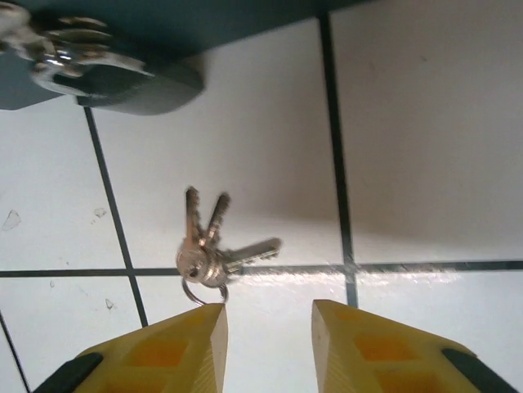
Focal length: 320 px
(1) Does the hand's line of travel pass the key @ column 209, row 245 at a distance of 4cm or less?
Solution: Yes.
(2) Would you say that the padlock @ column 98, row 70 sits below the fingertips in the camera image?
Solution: No.
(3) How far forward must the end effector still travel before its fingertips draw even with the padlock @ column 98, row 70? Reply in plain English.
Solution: The axial distance from the jaws to the padlock @ column 98, row 70 is 2.9cm.
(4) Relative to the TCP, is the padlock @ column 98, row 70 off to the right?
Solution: No.
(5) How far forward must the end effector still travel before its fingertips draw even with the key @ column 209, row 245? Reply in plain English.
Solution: In the pointing direction, the distance still to close between the jaws and the key @ column 209, row 245 is 4.5cm.
